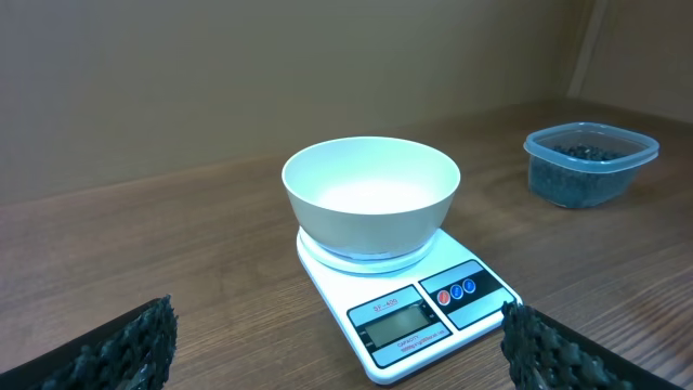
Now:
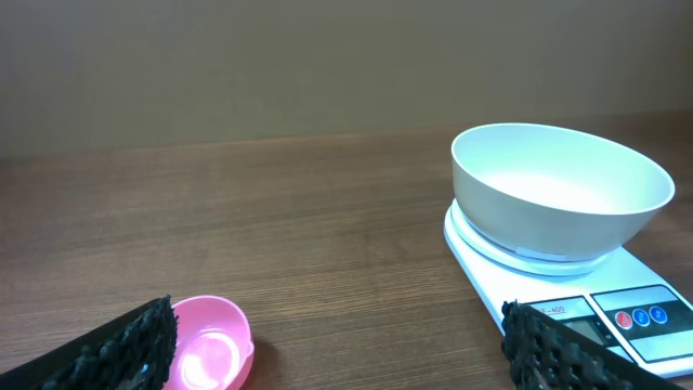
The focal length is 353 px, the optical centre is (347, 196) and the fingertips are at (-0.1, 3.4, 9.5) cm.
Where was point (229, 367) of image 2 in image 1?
out of view
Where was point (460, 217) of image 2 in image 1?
[305, 234]
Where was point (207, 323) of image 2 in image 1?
out of view
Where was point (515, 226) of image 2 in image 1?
[342, 236]
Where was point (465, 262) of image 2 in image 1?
[313, 276]
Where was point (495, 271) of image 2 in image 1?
[339, 278]
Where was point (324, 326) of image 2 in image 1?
[172, 376]
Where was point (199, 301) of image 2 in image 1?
out of view
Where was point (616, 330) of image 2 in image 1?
[438, 308]
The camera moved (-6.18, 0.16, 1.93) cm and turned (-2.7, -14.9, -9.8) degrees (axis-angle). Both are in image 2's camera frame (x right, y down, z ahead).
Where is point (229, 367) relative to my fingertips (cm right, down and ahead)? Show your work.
Same point in image 1: out of view, so can't triangulate
Depth by eye ≈ 23.9 cm
Right of the camera ≈ -8.1 cm
Down from the camera ≈ 11.7 cm
Offset = (right, down, depth) − fingertips = (-8.1, 11.7, 23.9) − (-0.1, 3.4, 9.5) = (-8.0, 8.3, 14.4) cm
Between the fingers? no
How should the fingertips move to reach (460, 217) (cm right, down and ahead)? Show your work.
Same point in image 1: (305, 234)
Lens distortion: small
Without the rotation = (305, 234) rotated by (2.7, 14.9, 9.8) degrees = (392, 217)
Parallax in x = 392 − 460 = -68 px
Pixels from centre = 392 − 347 = 45 px
Depth = (focal length × move right − pixels from centre × move ahead) ÷ parallax = (353 × (-6.18) − 45 × 1.93) ÷ (-68) = (-2181.54 − 86.85) ÷ (-68) = -2268.39 ÷ (-68) = 33.4 cm
Right of the camera = (x − centre x) × depth ÷ focal length = (460 − 347) × 33.4 ÷ 353 = 10.7 cm
Down from the camera = (y − centre y) × depth ÷ focal length = (217 − 196) × 33.4 ÷ 353 = 2.0 cm
Offset = (right, down, depth) − fingertips = (10.7, 2.0, 33.4) − (-0.1, 3.4, 9.5) = (10.8, -1.4, 23.9) cm
Between the fingers? no
